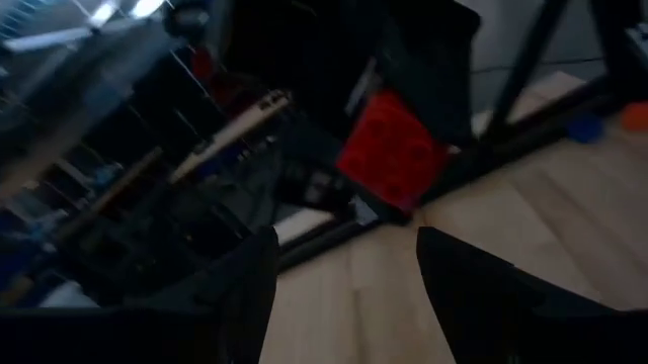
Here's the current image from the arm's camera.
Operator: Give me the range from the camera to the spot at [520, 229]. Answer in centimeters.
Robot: 42.2 cm.
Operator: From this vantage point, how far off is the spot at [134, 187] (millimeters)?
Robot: 3626 mm.
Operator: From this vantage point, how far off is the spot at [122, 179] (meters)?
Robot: 3.552 m.
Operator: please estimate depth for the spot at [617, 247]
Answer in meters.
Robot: 0.337 m.
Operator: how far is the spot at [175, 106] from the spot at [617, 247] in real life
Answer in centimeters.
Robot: 439.7 cm.
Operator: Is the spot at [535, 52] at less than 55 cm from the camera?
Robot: Yes.
